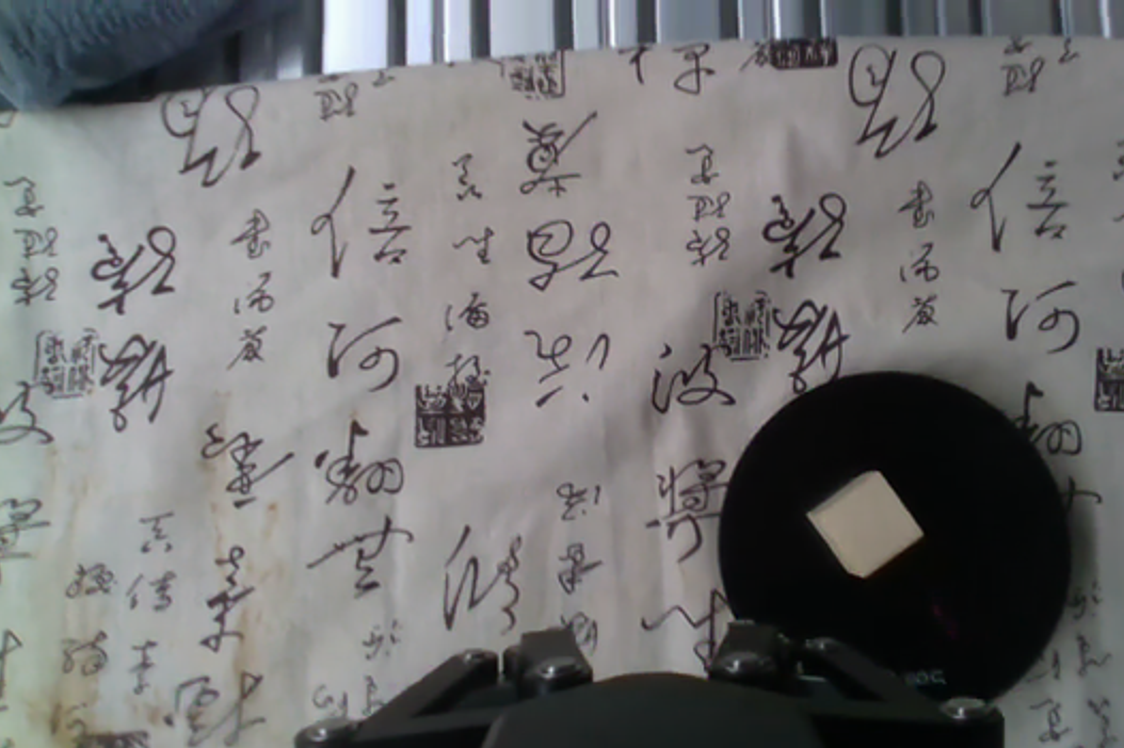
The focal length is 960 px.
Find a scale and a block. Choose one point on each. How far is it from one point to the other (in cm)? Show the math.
Scale: at (982, 597), depth ~ 40.8 cm
Block: at (862, 523), depth ~ 38.3 cm
Offset in the image plane ~ 6.6 cm
Depth offset = 40.8 - 38.3 = 2.5 cm
Straight-line distance = sqrt(offset in the image plane**2 + depth offset**2) = sqrt(6.6**2 + 2.5**2) = 7.1 cm
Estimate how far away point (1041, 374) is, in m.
0.434
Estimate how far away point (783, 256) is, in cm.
43.7
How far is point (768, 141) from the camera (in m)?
0.440
